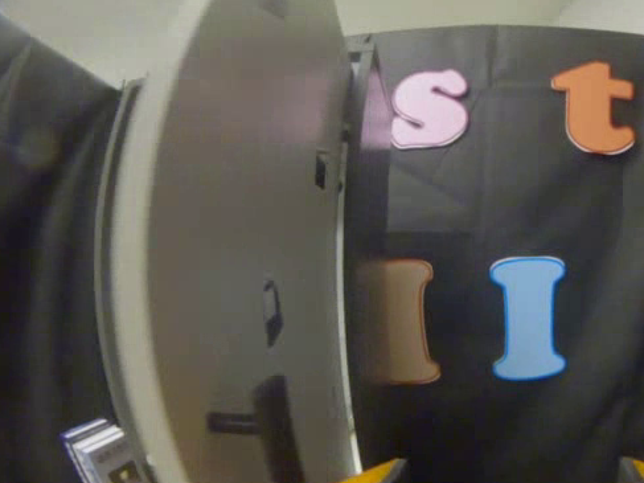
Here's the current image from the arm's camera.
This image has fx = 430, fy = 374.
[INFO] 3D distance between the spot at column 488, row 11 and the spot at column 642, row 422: 87.7 inches
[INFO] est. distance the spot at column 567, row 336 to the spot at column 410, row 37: 38.6 inches
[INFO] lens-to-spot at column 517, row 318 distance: 34.4 inches
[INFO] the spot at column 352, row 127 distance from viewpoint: 20.7 inches
